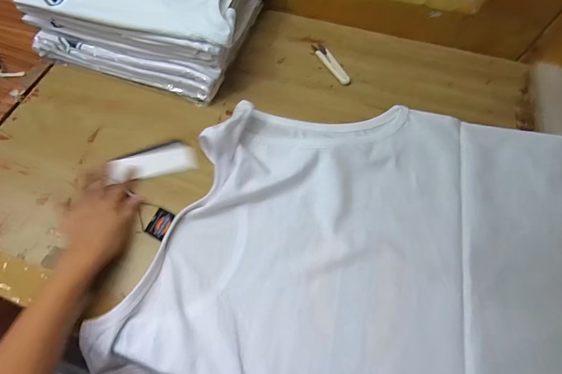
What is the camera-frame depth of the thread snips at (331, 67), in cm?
58.8
